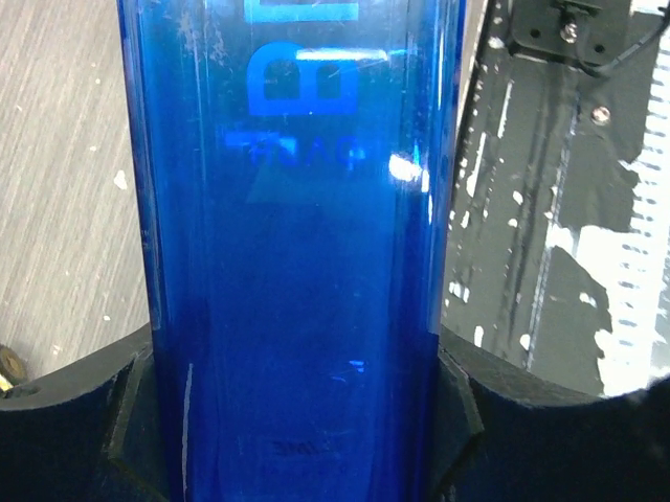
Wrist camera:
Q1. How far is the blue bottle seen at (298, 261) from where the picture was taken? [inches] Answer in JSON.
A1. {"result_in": 3.3}

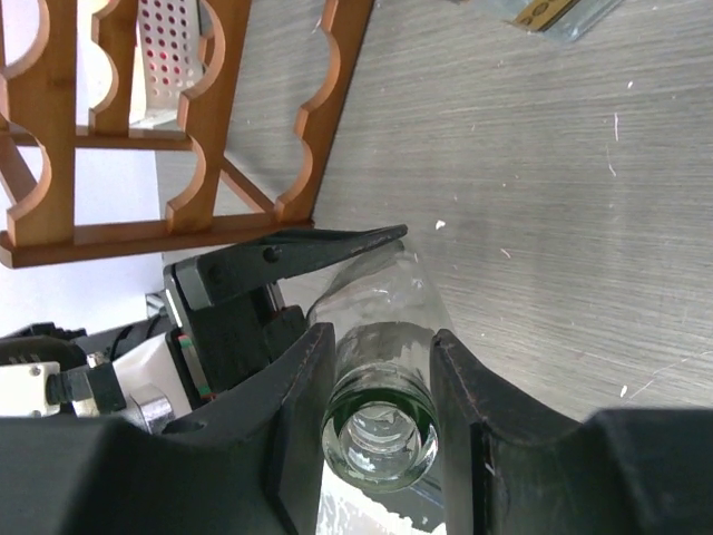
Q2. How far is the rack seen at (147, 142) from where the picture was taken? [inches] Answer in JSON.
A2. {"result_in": 22.9}

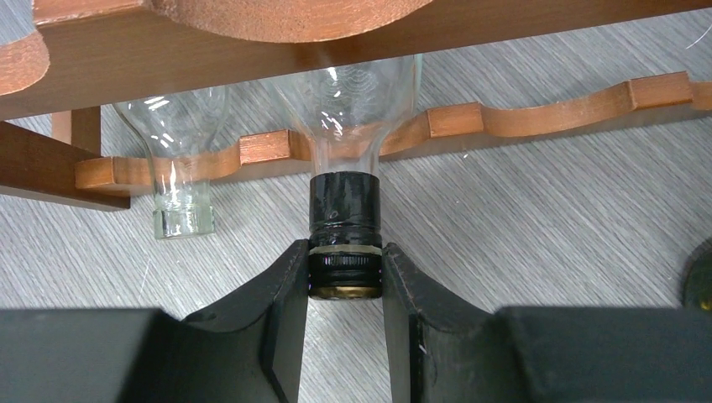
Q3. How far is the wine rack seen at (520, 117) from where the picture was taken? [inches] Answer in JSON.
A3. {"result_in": 7.5}

